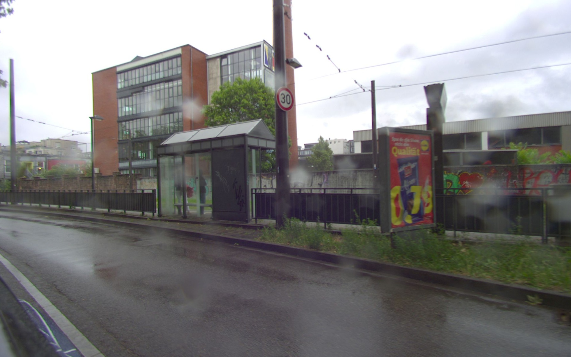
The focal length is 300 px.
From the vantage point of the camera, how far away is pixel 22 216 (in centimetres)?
1638

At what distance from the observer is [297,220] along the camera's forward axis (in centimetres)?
674

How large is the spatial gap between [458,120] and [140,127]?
1459 inches

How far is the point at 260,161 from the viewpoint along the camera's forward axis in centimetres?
930

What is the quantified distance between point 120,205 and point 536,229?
13.4 meters

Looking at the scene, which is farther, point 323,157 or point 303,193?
point 323,157

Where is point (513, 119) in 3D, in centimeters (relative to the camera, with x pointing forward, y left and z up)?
(1860, -1455, 355)

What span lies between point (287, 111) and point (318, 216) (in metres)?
2.69

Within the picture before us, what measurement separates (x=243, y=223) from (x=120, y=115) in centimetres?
4139

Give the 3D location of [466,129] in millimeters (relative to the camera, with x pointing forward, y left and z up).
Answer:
(19741, -12332, 3125)

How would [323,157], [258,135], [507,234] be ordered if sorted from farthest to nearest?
[323,157] > [258,135] > [507,234]

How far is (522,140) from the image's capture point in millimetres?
19236

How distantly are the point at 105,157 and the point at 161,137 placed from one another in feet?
37.5

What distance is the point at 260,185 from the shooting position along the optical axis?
9261 mm

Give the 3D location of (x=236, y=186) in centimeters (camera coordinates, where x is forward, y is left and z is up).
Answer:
(886, 132, -27)

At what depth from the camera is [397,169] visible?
15.4 metres

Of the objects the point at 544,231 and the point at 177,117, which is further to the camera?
the point at 177,117

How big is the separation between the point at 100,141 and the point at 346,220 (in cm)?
4651

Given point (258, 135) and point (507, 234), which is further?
point (258, 135)

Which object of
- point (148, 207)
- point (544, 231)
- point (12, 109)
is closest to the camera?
point (544, 231)

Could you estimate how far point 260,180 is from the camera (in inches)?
365

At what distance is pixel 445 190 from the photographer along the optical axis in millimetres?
6126

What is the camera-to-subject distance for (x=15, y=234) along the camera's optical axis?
963 centimetres
